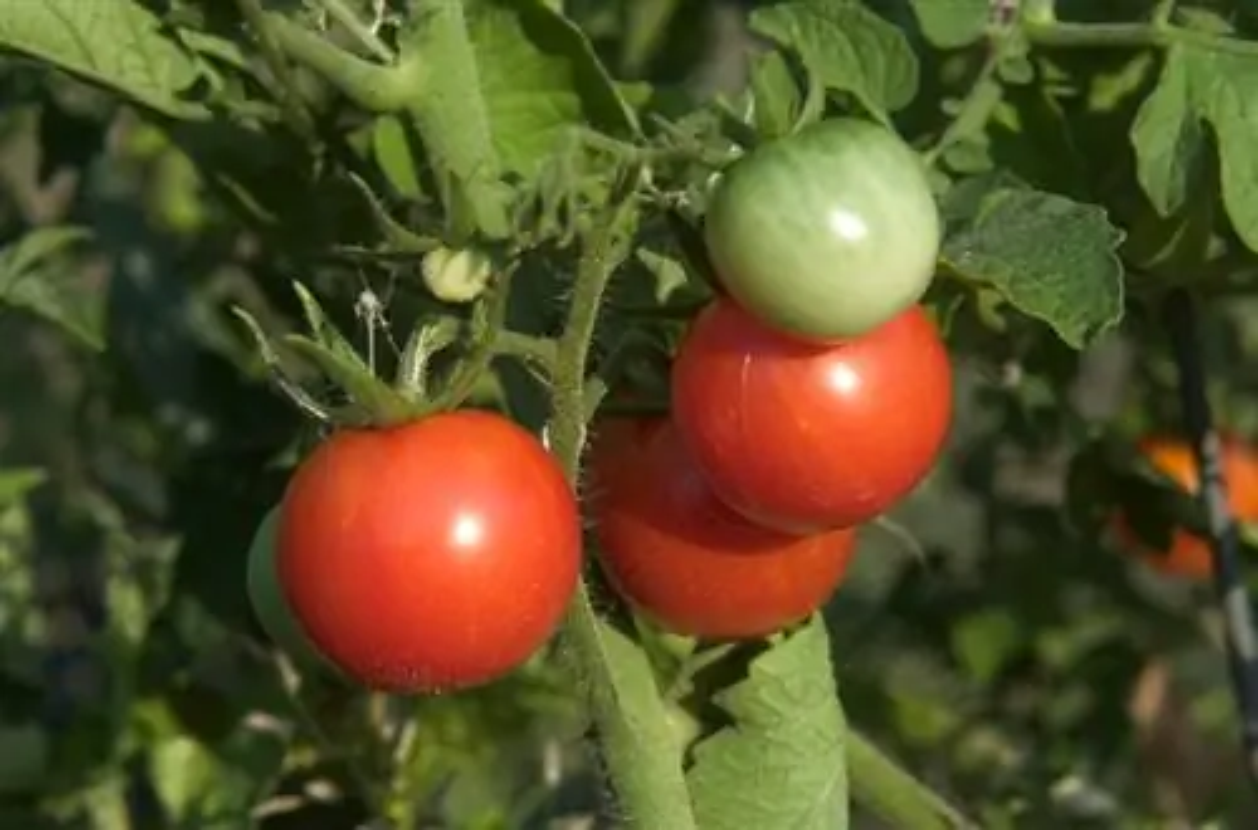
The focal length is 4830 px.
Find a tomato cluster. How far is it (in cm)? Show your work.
Position in the image: (662, 489)
Opposite edges: (295, 655), (929, 277)
Span in pixels = sqrt((929 - 295)^2 + (655 - 277)^2) = 738 px
Real span: about 12.3 cm
Depth = focal length * real span / span in pixels = 4830 * 12.3 / 738 = 80.5 cm
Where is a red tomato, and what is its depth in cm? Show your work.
Position in the image: (431, 549)
Opposite edges: (280, 577), (579, 524)
Span in pixels = sqrt((579 - 280)^2 + (577 - 524)^2) = 304 px
Real span: about 5.0 cm
Depth = focal length * real span / span in pixels = 4830 * 5.0 / 304 = 79.4 cm
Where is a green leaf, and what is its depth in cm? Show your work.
Position in the image: (1037, 255)
Opposite edges: (947, 197), (1120, 308)
Span in pixels = sqrt((1120 - 947)^2 + (308 - 197)^2) = 206 px
Real span: about 3.4 cm
Depth = focal length * real span / span in pixels = 4830 * 3.4 / 206 = 79.7 cm
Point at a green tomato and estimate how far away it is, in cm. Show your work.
Position in the image: (826, 230)
Opposite edges: (710, 257), (934, 204)
Span in pixels = sqrt((934 - 710)^2 + (257 - 204)^2) = 230 px
Real span: about 3.7 cm
Depth = focal length * real span / span in pixels = 4830 * 3.7 / 230 = 77.7 cm
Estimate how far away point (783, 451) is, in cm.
81.1
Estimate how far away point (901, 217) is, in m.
0.779
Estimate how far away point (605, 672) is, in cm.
84.8
